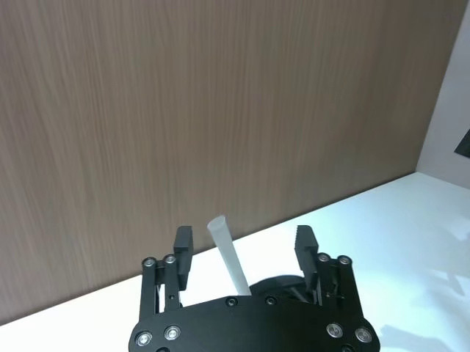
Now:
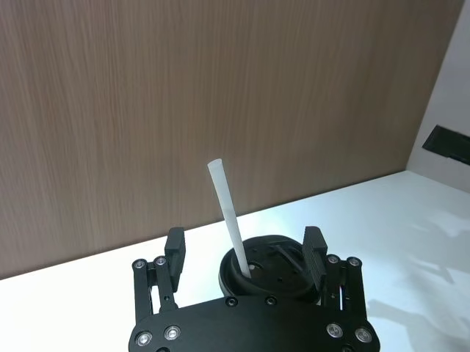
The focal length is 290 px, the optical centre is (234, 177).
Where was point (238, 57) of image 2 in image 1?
[236, 67]
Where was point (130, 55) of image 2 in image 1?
[114, 74]
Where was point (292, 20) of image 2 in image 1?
[293, 23]
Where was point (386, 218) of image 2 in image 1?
[403, 228]
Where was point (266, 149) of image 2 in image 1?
[270, 163]
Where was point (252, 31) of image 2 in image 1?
[250, 38]
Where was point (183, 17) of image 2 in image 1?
[172, 27]
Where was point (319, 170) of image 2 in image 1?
[327, 180]
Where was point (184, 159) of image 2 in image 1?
[183, 182]
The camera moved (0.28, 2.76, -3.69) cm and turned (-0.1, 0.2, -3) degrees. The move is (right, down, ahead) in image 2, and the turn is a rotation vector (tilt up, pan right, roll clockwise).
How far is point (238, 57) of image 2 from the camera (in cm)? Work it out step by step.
Match in image 1: (236, 67)
Lens distortion: small
Corrected for the turn = (236, 67) rotated by (0.1, -0.2, 3) degrees = (241, 67)
Disparity in y = 67 - 57 = 10 px
Pixels from centre = 67 - 177 = -110 px
Depth = (focal length * move down - pixels from centre * move ahead) / disparity = (290 * 2.76 - (-110) * (-3.69)) / 10 = (800.4 - 405.9) / 10 = 394.5 / 10 = 39.5 cm
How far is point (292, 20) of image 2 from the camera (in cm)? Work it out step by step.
Match in image 1: (293, 23)
Lens distortion: small
Corrected for the turn = (293, 23) rotated by (0.1, -0.2, 3) degrees = (300, 26)
Disparity in x = 300 - 292 = 8 px, too small to triangulate
Depth: about 40.9 cm
